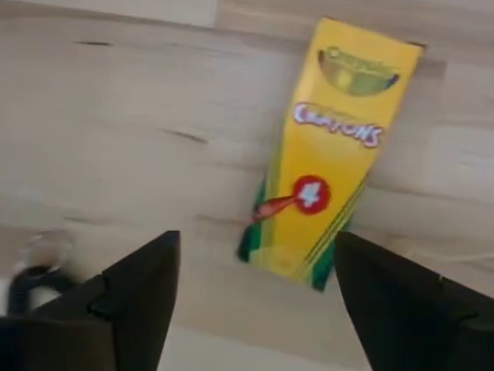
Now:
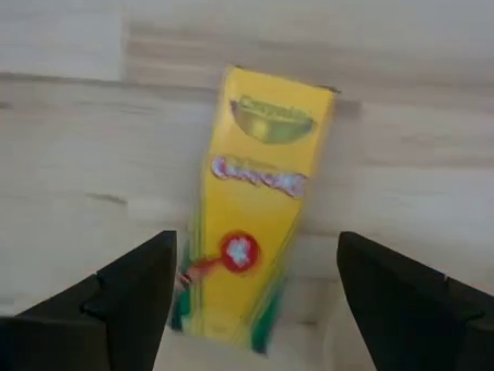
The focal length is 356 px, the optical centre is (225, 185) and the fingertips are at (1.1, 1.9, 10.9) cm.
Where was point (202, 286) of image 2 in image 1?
[273, 224]
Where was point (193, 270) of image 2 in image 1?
[266, 209]
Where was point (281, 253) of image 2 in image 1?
[352, 199]
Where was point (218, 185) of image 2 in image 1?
[297, 131]
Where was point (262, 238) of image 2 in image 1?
[334, 184]
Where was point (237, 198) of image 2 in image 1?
[315, 145]
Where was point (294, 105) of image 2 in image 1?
[381, 59]
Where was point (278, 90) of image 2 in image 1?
[366, 43]
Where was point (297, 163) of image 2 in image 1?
[377, 115]
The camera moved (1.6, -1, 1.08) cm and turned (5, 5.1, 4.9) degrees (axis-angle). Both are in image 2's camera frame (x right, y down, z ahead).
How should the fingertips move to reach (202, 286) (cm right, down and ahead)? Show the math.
Match in image 1: (273, 224)
Lens distortion: small
Without the rotation = (273, 224) rotated by (-5, -5.1, -4.9) degrees = (246, 252)
Disparity in x = 246 - 202 = 44 px
Pixels from centre = 246 - 225 = 21 px
Depth = (focal length · move right - pixels from centre · move ahead) / disparity = (356 · 1.6 - 21 · 1.08) / 44 = (569.6 - 22.68) / 44 = 546.92 / 44 = 12.4 cm
Right of the camera = (x - centre x) · depth / focal length = (202 - 225) · 12.4 / 356 = -0.8 cm
Down from the camera = (y - centre y) · depth / focal length = (286 - 185) · 12.4 / 356 = 3.5 cm
From the fingertips = (right, down, depth) - fingertips = (-0.8, 3.5, 12.4) - (1.1, 1.9, 10.9) = (-1.9, 1.6, 1.5) cm
Between the fingers? no
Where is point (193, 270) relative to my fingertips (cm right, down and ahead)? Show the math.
Match in image 1: (266, 209)
Lens distortion: small
Without the rotation = (266, 209) rotated by (-5, -5.1, -4.9) degrees = (238, 238)
Disparity in x = 238 - 193 = 45 px
Pixels from centre = 238 - 225 = 13 px
Depth = (focal length · move right - pixels from centre · move ahead) / disparity = (356 · 1.6 - 13 · 1.08) / 45 = (569.6 - 14.04) / 45 = 555.56 / 45 = 12.3 cm
Right of the camera = (x - centre x) · depth / focal length = (193 - 225) · 12.3 / 356 = -1.1 cm
Down from the camera = (y - centre y) · depth / focal length = (270 - 185) · 12.3 / 356 = 2.9 cm
From the fingertips = (right, down, depth) - fingertips = (-1.1, 2.9, 12.3) - (1.1, 1.9, 10.9) = (-2.2, 1.0, 1.4) cm
Between the fingers? maybe
